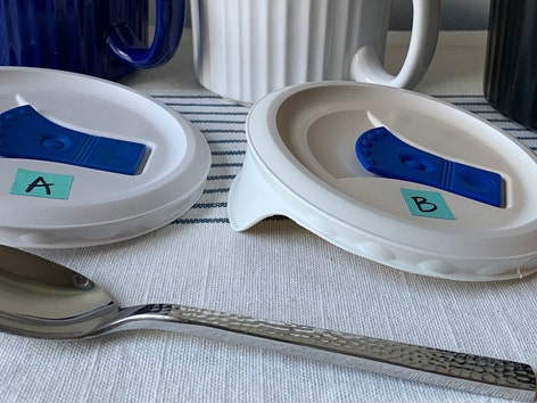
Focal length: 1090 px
1. Along the camera's depth axis, how much farther is point <369, 121> than the spoon handle @ <348, 348>? (Unit: centimetres)
10.4
2. Distance from camera: which is greater, point <19, 77> or the white plastic lid @ <382, 205>?
point <19, 77>
3. Point <330, 313> — depth? (Unit: centimetres)
36.7
4. Give me the depth of point <281, 285>. (Unit: centimetres)
37.7
